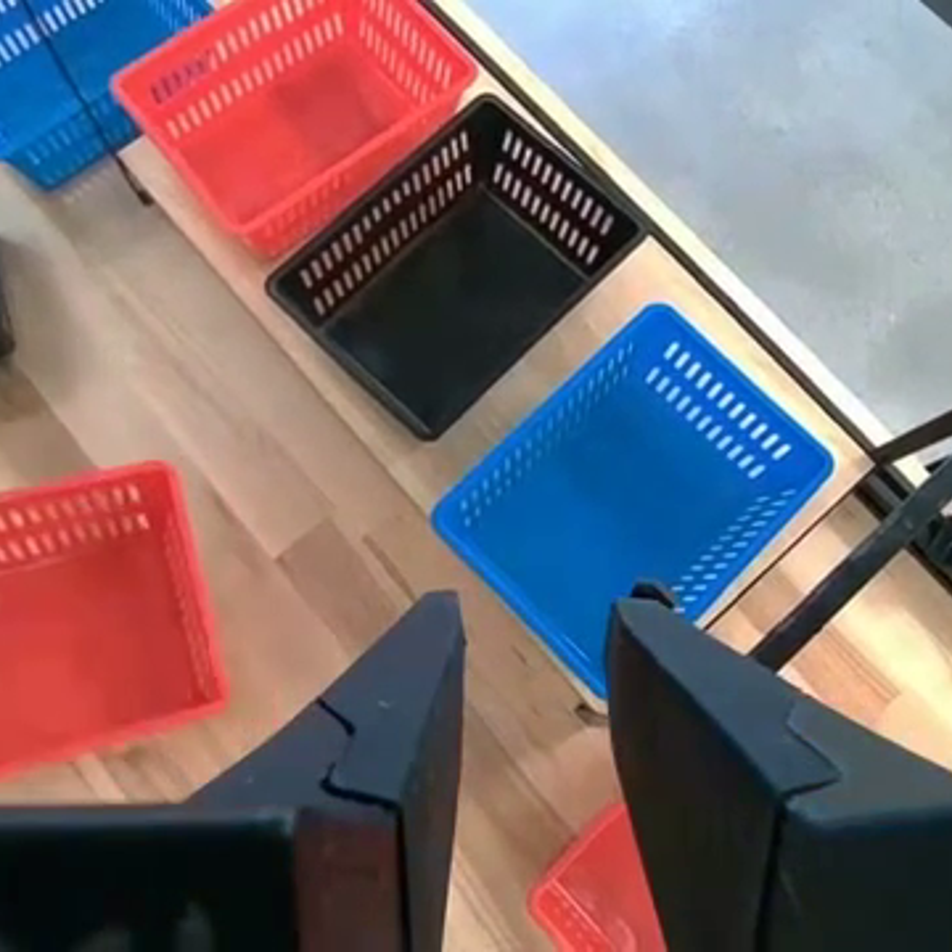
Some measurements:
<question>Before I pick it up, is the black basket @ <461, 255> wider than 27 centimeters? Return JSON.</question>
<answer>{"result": false}</answer>
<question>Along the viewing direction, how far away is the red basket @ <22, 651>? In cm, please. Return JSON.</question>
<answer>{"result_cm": 44.5}</answer>
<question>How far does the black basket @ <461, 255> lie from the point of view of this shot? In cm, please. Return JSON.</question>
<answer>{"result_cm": 47.1}</answer>
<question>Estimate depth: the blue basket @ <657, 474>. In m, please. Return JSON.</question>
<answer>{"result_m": 0.447}</answer>
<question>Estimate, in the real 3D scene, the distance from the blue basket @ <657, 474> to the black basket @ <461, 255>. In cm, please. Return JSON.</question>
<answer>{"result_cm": 15.9}</answer>
